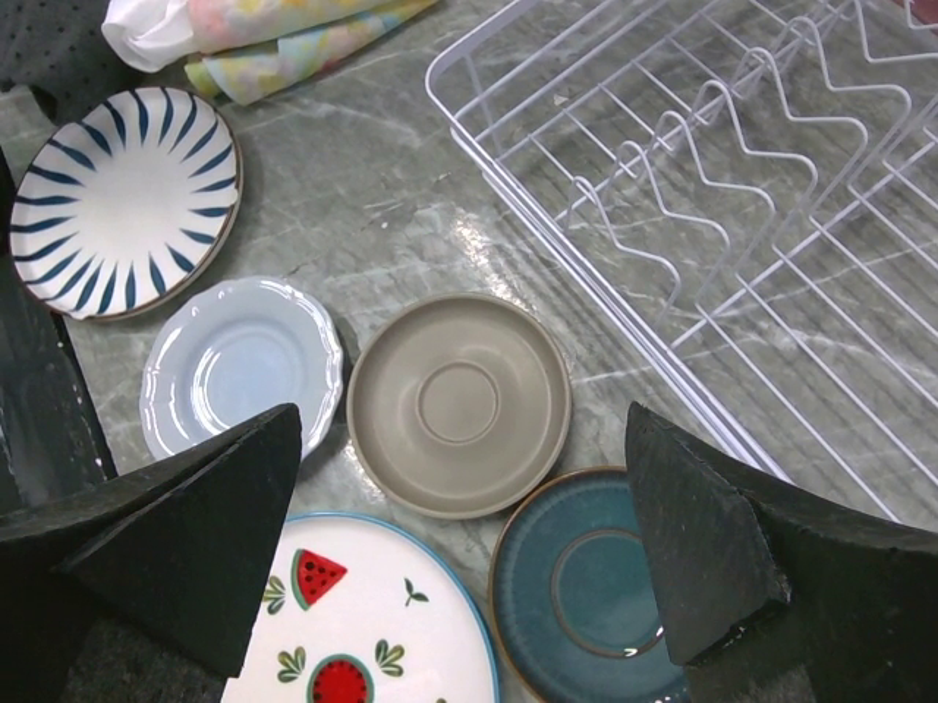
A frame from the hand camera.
Please estimate how far the striped plate located at (128,198) lies ahead of the gripper tips along its pointing axis. Answer: The striped plate located at (128,198) is 30.4 centimeters ahead.
How far is the taupe plate located at (460,384) in front of your fingers, counting only the gripper's forward direction? Answer: 14.2 centimeters or so.
Which way to the striped plate located at (128,198) from the tool tip, left or right? Answer: Confirmed: left.
